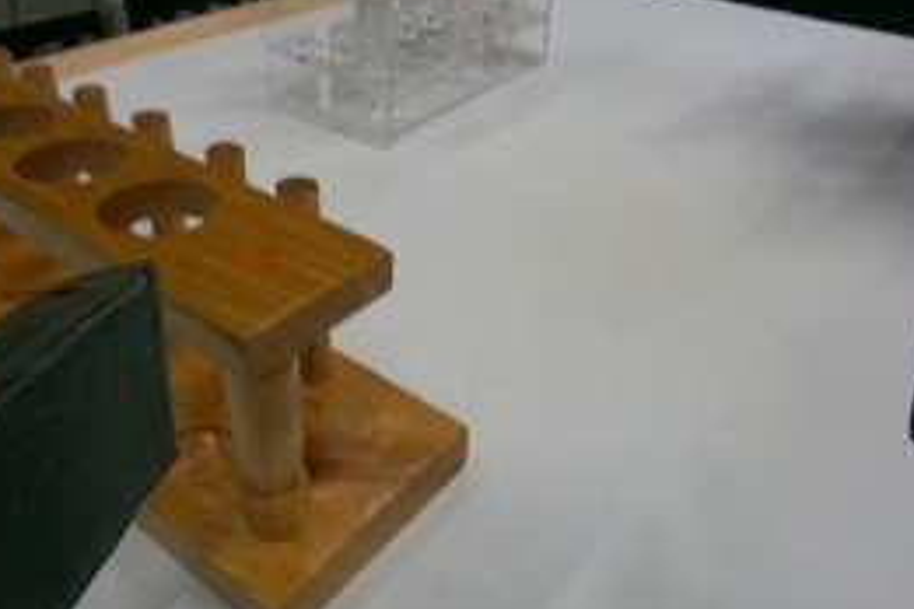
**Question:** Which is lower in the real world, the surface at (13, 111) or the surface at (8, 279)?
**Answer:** surface at (8, 279)

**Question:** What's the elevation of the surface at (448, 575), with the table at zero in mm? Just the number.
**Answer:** 0

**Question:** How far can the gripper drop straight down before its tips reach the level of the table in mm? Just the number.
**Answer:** 93

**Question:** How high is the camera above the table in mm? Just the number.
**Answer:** 163

